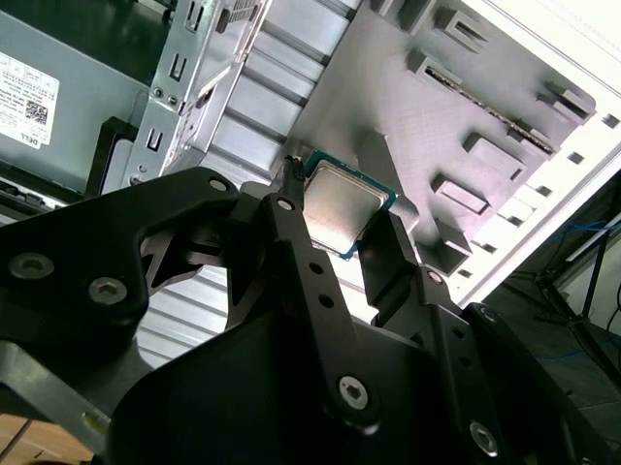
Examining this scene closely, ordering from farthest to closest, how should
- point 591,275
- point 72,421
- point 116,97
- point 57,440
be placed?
point 591,275
point 57,440
point 116,97
point 72,421

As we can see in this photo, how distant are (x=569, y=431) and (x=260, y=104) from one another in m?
0.321

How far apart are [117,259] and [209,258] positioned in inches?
1.46

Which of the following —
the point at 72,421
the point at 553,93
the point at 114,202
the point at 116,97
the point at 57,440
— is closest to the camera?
the point at 72,421

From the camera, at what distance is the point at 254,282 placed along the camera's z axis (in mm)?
103

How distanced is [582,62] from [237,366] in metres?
0.380

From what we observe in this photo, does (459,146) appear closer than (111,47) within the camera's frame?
No

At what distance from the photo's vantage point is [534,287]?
146.6 centimetres

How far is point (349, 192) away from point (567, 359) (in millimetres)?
2047

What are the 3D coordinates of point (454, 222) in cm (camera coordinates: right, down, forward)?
(14.9, -0.7, 39.5)

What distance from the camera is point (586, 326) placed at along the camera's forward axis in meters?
1.114

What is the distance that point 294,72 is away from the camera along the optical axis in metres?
0.329

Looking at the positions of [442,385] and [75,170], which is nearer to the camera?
[442,385]

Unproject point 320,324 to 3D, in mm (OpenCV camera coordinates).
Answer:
(2, 18, 75)

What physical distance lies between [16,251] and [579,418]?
0.123m

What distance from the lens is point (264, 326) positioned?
0.257 feet

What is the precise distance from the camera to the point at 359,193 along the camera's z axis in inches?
5.79

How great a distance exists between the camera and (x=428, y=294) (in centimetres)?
11.2

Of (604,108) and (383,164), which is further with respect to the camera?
(604,108)

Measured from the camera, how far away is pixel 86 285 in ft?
0.215

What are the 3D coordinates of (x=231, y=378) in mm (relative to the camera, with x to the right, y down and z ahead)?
(-13, 25, 65)

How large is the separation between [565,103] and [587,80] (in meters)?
0.034

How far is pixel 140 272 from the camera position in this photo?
0.240 ft
